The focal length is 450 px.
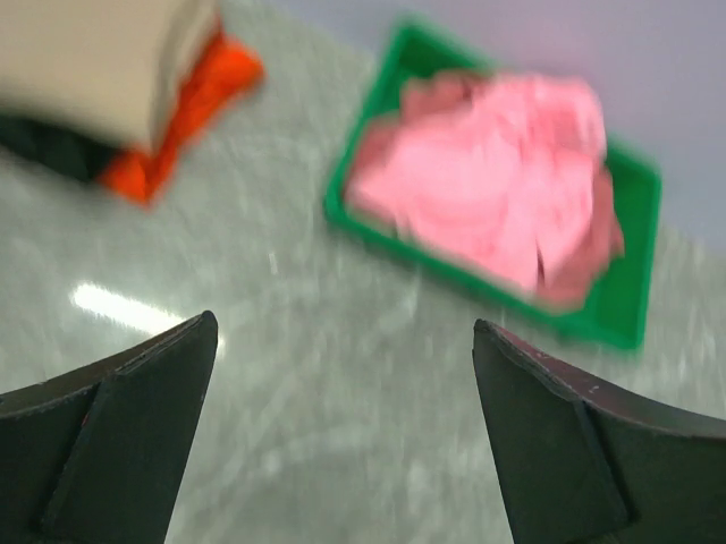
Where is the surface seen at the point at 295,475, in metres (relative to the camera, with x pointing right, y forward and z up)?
(-0.058, 0.388, -0.176)

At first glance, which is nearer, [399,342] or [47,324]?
[47,324]

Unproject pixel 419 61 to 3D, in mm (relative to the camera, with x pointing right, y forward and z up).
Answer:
(63, 484, 234)

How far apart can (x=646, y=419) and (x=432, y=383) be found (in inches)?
15.46

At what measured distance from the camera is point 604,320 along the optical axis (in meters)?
0.52

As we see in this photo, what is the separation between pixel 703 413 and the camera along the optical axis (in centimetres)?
56.1

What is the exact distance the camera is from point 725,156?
49.3 centimetres

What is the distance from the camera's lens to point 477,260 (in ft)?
1.50

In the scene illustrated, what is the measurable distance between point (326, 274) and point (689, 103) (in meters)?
0.41

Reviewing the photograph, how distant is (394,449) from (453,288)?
17.7cm

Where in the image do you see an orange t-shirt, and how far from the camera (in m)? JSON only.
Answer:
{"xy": [187, 108], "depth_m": 0.412}

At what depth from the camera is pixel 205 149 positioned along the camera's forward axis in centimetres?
43.1

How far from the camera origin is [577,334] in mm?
448

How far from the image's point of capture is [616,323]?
501 mm

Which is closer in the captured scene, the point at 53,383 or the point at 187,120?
the point at 53,383

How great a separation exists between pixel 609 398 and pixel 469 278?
343 mm

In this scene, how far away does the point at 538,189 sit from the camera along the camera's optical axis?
0.47 metres

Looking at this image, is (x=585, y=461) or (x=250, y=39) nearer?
(x=585, y=461)
